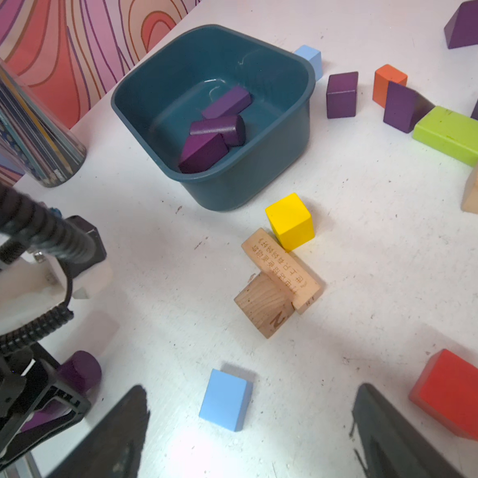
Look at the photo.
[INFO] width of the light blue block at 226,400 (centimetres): 3.2
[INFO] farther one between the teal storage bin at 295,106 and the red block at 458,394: teal storage bin
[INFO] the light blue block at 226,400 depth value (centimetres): 19.2
